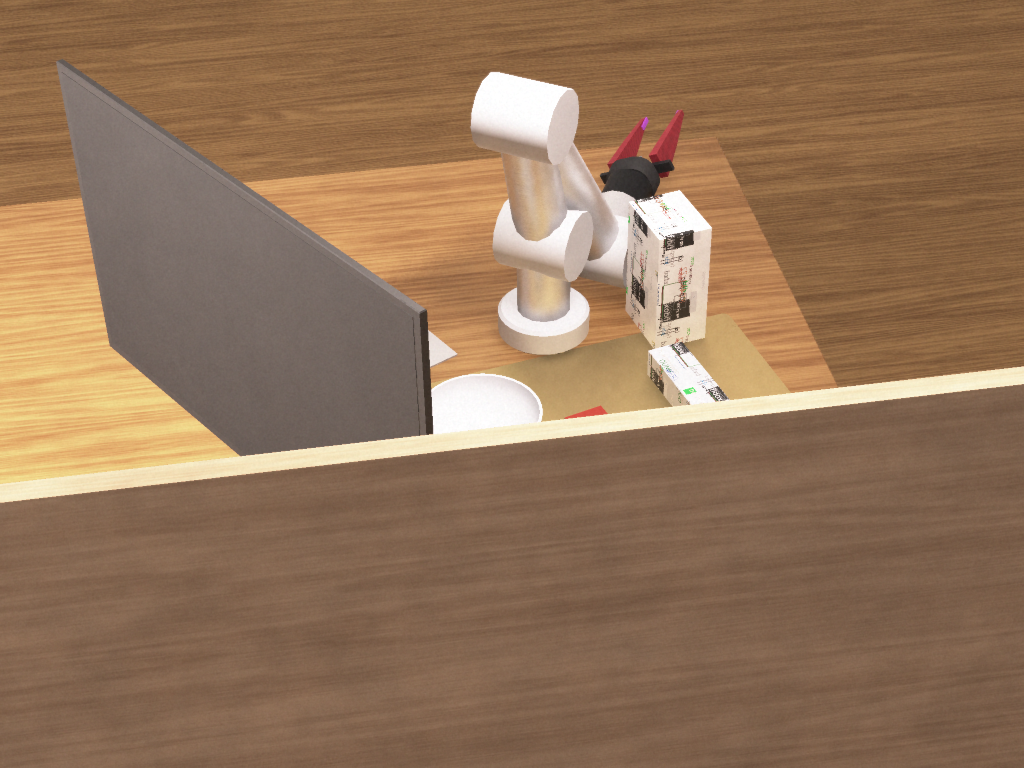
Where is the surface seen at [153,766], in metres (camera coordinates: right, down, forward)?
(-0.284, 0.303, 1.450)

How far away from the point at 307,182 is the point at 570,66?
79.14 inches

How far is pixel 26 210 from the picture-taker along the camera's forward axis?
2.442 meters

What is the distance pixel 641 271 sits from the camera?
2160mm

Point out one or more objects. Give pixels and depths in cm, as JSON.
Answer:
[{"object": "box", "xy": [667, 269], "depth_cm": 211.2}]

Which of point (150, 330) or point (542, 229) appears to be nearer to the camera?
point (150, 330)

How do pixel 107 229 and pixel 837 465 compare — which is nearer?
pixel 837 465

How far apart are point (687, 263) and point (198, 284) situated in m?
0.601

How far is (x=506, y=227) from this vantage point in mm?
2106

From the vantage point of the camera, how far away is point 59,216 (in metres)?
2.429

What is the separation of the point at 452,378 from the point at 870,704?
704 mm

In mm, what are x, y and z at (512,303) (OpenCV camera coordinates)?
(1, -97, 2199)

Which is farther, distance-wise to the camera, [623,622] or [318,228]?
[318,228]

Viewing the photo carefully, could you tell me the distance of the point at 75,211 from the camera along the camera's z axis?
2.438 metres

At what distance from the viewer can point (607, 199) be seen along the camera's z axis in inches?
88.94

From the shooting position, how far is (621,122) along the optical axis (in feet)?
13.716

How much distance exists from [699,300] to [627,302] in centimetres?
10.7

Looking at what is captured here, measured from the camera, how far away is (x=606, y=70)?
4373 millimetres
